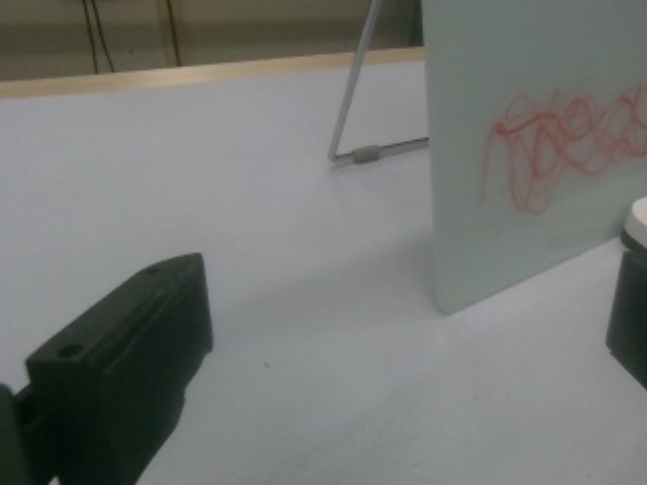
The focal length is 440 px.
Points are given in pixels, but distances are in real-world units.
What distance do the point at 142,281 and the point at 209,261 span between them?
0.516 ft

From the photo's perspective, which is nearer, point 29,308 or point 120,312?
point 120,312

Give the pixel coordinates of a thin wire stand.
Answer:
[350,91]

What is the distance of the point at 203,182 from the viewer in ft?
0.947

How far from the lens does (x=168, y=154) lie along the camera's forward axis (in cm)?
31.2

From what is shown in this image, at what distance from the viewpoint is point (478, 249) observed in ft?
0.668

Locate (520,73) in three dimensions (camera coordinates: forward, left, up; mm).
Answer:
(186, -87, 75)

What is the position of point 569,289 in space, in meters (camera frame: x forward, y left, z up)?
(0.223, -0.131, -0.025)

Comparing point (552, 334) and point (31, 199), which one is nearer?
point (552, 334)

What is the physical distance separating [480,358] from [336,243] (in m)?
0.099

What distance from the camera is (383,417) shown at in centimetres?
16.8

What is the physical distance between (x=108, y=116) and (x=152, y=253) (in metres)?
0.172

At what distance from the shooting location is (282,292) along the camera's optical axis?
8.59 inches

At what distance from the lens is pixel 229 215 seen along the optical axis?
0.264 meters

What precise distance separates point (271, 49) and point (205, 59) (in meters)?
0.225

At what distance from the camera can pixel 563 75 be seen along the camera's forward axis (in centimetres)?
19.8

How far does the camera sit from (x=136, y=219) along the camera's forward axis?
0.844ft

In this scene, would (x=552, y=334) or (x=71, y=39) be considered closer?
(x=552, y=334)
